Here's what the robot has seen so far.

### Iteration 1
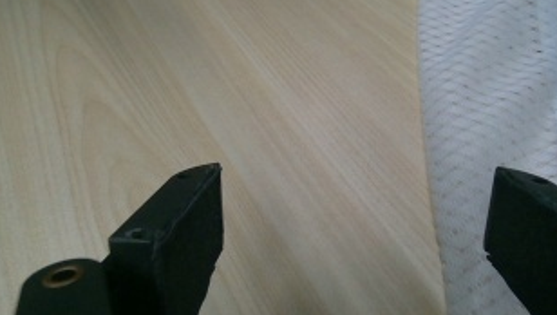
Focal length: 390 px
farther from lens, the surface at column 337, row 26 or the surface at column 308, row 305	the surface at column 337, row 26

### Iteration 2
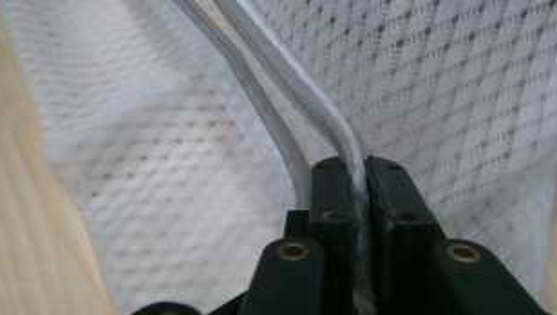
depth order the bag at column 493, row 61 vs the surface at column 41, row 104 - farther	the surface at column 41, row 104
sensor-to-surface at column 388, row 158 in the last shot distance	10.8 cm
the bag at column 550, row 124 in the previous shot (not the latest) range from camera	14.7 cm
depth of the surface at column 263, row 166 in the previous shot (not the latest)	15.2 cm
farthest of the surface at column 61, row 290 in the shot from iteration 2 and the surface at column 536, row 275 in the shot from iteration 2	the surface at column 61, row 290 in the shot from iteration 2
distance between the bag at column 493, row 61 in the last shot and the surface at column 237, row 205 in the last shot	7.9 cm
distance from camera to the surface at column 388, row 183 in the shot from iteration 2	8.5 cm
